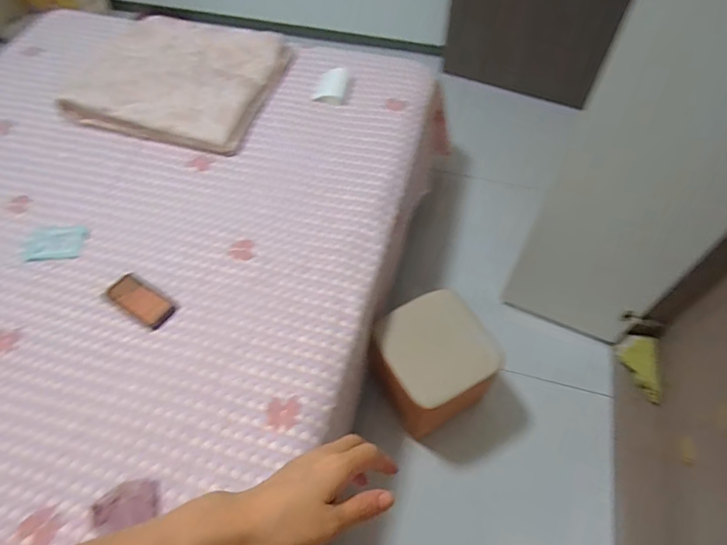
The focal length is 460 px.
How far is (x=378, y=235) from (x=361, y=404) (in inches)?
19.08

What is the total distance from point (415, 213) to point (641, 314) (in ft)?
2.52

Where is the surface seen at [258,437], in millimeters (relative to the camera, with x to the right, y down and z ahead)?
(-202, 318, 886)

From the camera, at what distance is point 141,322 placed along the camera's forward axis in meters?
1.03

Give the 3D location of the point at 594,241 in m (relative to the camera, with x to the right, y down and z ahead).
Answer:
(0.693, -0.092, 1.352)

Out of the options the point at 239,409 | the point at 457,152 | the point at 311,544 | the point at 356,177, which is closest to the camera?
the point at 311,544

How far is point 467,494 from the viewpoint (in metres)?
1.33

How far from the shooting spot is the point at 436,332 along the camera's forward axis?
47.69 inches

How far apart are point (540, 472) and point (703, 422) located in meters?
0.45

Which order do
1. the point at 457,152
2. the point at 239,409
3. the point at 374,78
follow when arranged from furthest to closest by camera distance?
the point at 457,152
the point at 374,78
the point at 239,409

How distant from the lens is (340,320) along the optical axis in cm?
102.5

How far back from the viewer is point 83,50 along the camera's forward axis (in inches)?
54.80

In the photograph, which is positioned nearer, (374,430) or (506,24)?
(374,430)

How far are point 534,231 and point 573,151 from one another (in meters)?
0.27

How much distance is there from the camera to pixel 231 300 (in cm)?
107.0

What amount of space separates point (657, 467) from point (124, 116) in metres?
1.70

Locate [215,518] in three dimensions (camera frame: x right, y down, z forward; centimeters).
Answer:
(-9.9, 16.5, 30.8)

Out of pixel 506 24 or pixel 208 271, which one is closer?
pixel 208 271

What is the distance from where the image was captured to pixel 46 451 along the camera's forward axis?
2.896 feet

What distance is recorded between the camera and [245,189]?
4.061ft

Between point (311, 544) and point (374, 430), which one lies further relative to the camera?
point (374, 430)

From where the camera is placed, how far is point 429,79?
1.46m

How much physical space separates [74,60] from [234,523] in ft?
5.04
